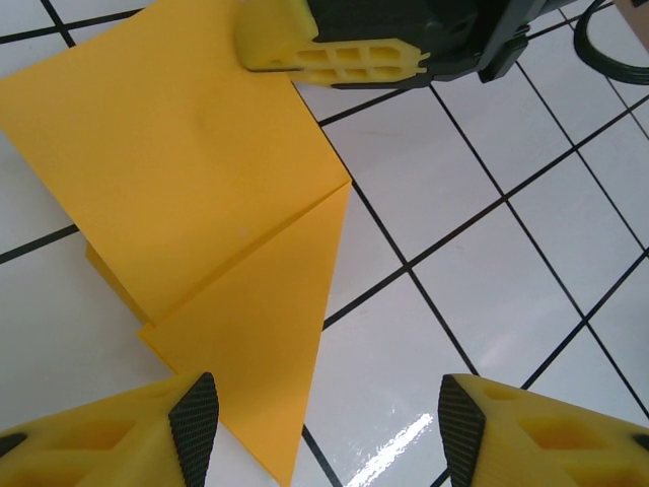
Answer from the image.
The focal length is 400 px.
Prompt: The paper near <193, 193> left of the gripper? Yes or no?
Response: yes

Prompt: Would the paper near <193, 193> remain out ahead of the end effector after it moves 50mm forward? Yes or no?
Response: yes

